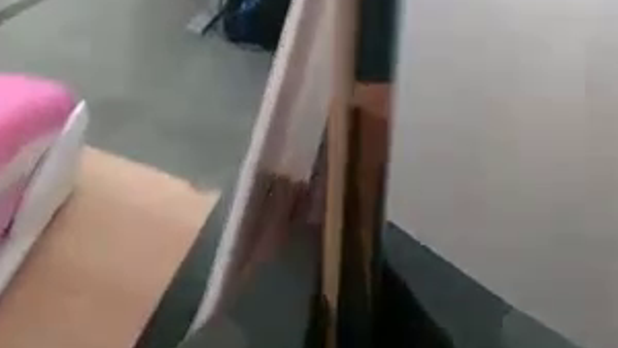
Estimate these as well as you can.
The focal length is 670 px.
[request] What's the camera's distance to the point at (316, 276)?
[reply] 0.08 m.
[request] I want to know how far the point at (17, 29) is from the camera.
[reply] 2.49 m.
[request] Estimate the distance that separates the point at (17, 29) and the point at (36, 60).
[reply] 0.25 m.
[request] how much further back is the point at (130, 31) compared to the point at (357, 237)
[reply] 2.66 m.
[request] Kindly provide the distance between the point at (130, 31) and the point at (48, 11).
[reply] 0.34 m.
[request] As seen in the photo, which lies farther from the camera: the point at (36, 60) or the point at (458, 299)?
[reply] The point at (36, 60).
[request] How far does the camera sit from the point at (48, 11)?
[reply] 2.68 m.
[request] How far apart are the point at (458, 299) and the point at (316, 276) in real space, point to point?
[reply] 0.02 m.
